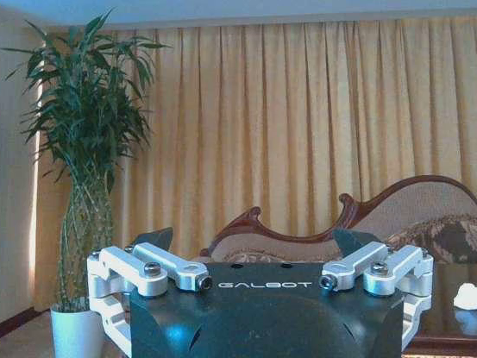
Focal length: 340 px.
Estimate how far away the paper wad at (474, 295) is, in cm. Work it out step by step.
True size ~ 4.2 cm
Edge pixels: (474, 284), (474, 310)
Size in the image = 310 - 284 = 26 px
Distance from the camera = focal length * true size / size in the image = 340 * 4.2 / 26 = 54.9 cm
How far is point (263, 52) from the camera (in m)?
2.763
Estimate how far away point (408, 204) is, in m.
2.014
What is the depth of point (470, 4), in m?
2.465
